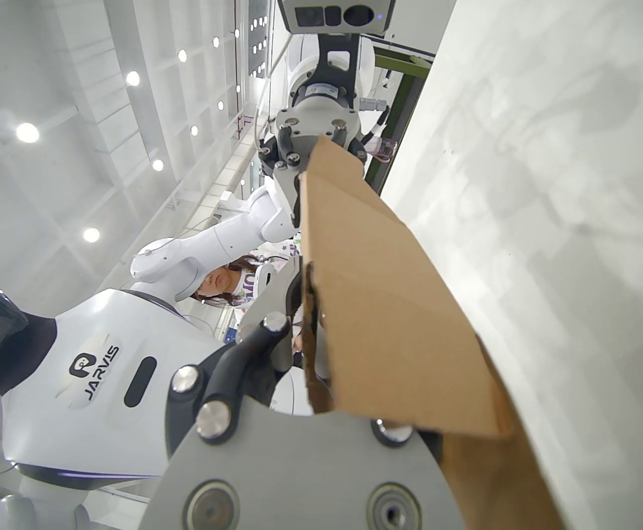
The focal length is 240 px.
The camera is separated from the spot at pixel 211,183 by 5.71 m.
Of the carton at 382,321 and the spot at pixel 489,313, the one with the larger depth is the spot at pixel 489,313.
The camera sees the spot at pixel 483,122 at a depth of 0.27 m.
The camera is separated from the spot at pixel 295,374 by 0.49 m.
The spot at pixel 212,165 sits 5.67 m from the camera.
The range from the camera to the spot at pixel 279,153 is 0.19 m.
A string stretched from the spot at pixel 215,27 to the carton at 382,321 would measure 6.86 m.
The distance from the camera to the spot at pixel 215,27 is 4.64 m.
